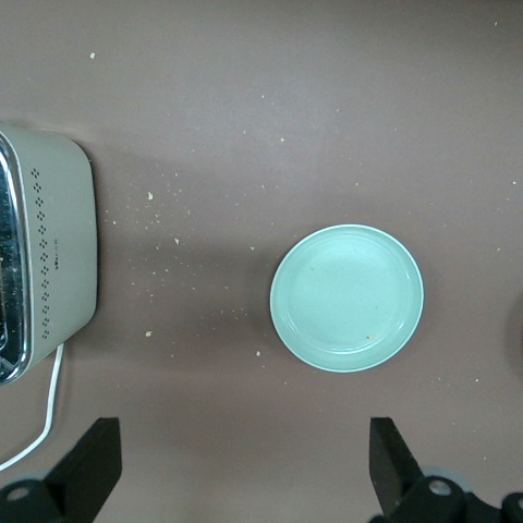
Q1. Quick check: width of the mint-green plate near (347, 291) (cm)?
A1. Approximately 20.0 centimeters.

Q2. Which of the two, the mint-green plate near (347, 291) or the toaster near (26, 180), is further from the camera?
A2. The mint-green plate is the more distant one.

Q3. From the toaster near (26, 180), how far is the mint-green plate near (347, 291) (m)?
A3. About 0.387 meters, straight-line.

